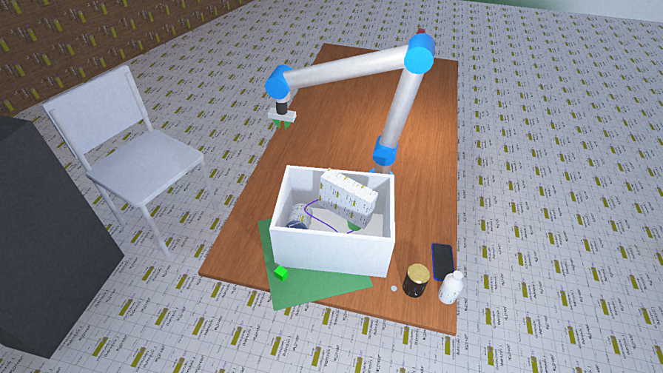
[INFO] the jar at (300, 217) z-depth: 4.4 ft.
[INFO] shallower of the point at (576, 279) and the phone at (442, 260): The phone at (442, 260).
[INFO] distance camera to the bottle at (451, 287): 3.9 ft.
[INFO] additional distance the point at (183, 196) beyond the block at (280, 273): 3.6 ft.
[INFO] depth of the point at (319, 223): 4.9 ft.
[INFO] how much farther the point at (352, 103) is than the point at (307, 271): 2.4 ft.
